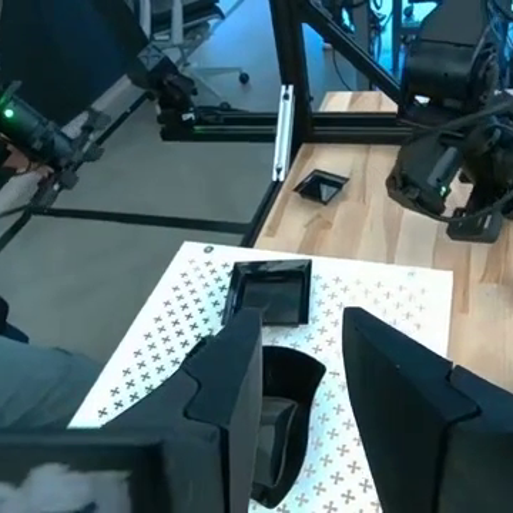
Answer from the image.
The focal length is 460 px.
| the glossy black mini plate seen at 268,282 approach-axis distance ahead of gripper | 23.2 cm |
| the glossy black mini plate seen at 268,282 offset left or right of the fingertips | left by 1.2 cm |
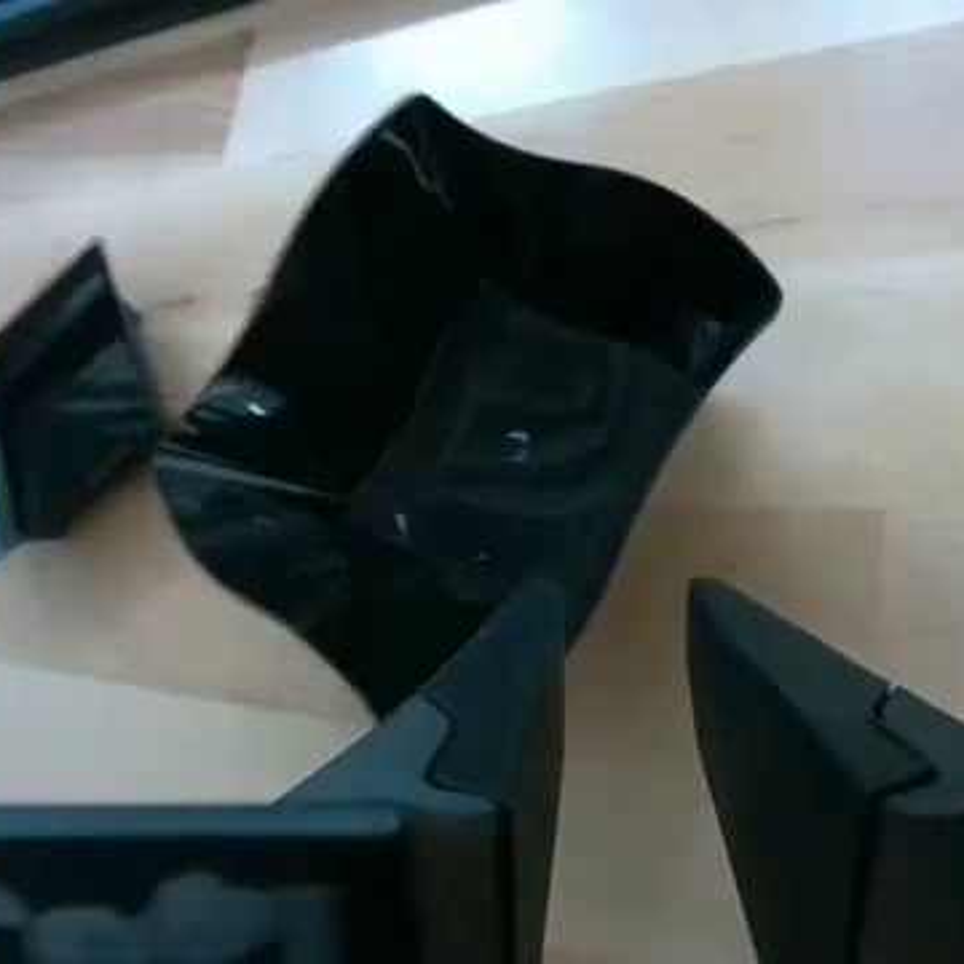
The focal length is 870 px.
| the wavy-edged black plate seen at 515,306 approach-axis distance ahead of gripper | 7.5 cm |
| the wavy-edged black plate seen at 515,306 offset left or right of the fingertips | left by 2.0 cm |
